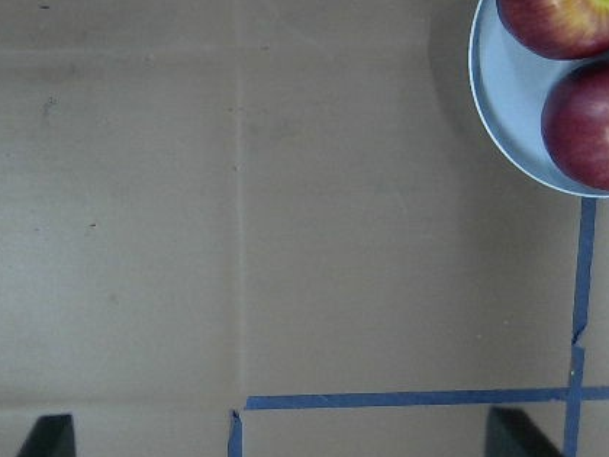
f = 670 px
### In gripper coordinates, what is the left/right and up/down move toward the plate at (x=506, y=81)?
It's 16 centimetres right and 10 centimetres up.

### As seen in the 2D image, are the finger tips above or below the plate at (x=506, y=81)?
In the 2D image, the finger tips are below the plate at (x=506, y=81).

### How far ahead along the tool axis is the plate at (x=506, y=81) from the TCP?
27 centimetres in the pointing direction.

